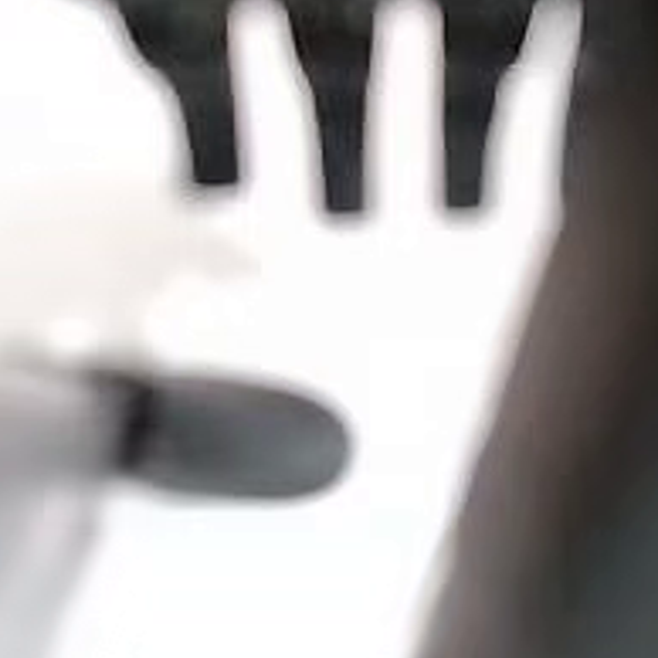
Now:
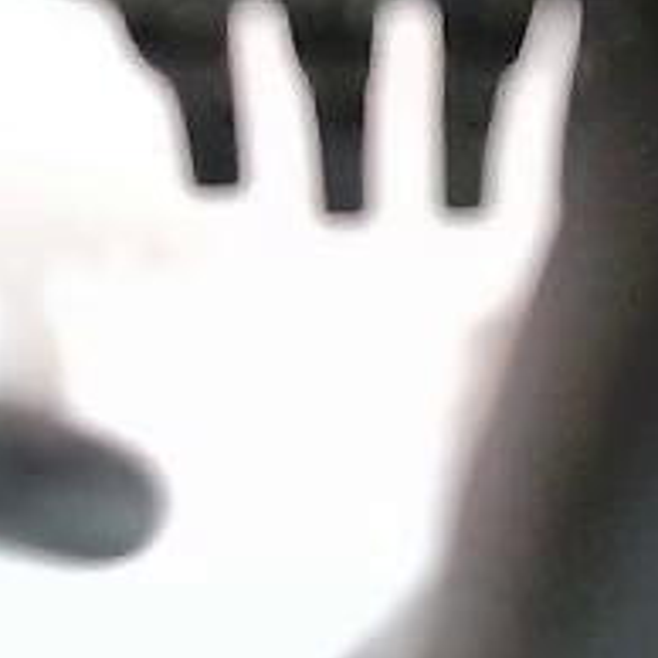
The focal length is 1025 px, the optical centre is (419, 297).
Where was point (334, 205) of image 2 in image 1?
on the gripper
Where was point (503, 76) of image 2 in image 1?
on the gripper
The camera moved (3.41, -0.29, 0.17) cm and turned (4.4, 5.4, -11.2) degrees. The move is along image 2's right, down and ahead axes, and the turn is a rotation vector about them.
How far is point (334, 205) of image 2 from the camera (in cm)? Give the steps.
In image 1: it moves with the camera, so can't triangulate
Depth by eye ≈ 17.7 cm
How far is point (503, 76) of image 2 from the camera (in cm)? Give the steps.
In image 1: it moves with the camera, so can't triangulate
Depth by eye ≈ 13.3 cm
